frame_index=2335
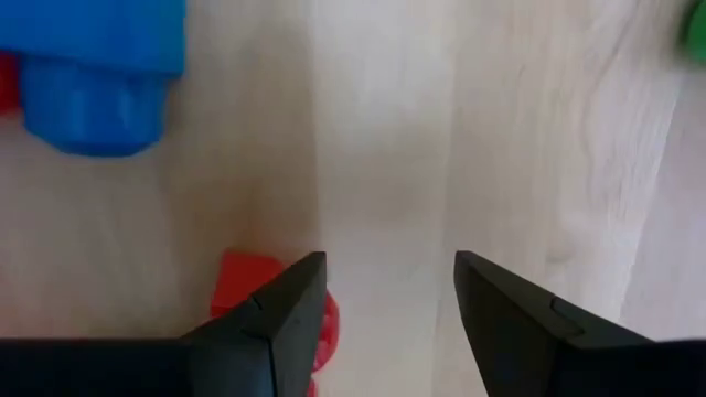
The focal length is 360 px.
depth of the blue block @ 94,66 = 7.1 centimeters
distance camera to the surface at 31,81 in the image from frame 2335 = 7.1 centimeters
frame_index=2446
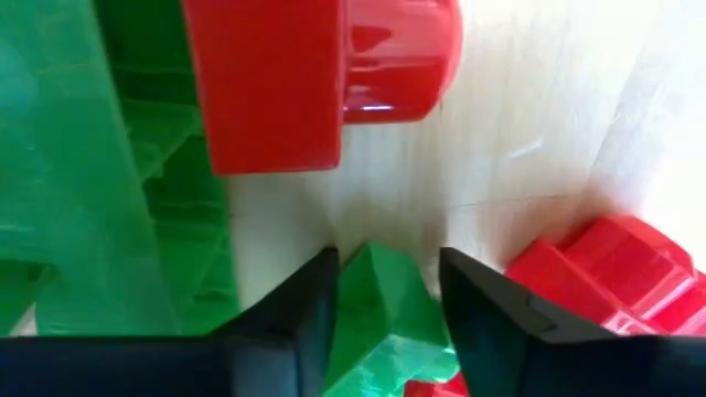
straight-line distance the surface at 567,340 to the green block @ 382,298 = 4.2 centimeters
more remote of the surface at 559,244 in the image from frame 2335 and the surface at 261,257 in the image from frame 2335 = the surface at 559,244 in the image from frame 2335
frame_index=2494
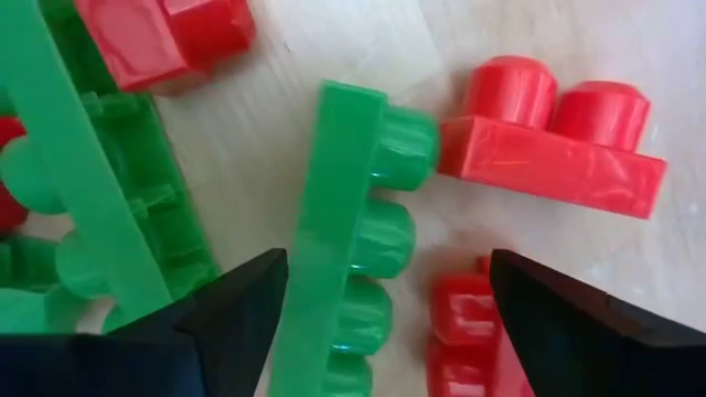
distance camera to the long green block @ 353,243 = 10.7 centimeters
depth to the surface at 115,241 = 10.9 centimeters
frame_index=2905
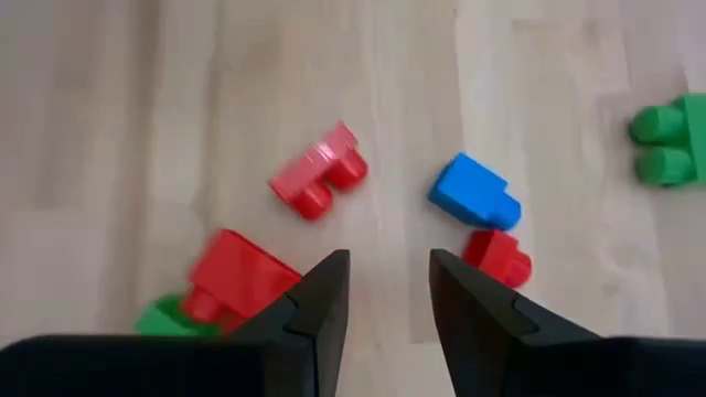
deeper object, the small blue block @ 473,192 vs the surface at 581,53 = the surface at 581,53
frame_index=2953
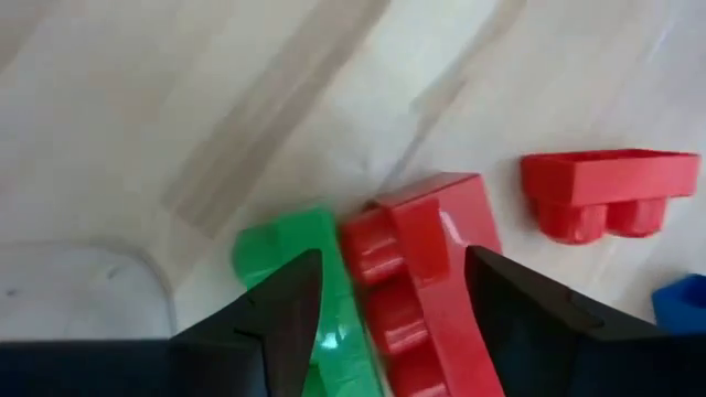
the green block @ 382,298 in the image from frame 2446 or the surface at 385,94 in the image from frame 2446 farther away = the green block @ 382,298 in the image from frame 2446
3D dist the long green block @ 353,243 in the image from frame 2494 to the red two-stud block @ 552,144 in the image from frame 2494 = 6.7 centimeters
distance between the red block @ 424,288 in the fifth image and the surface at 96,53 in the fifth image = 15.2 centimeters
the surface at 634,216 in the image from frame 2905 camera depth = 26.8 centimeters
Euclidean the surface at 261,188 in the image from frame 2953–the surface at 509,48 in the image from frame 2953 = 13.1 centimeters
